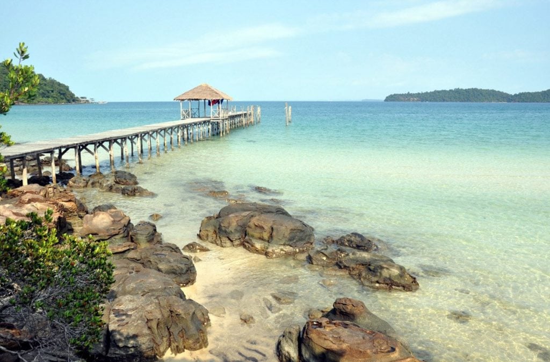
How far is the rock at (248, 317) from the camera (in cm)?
746.5
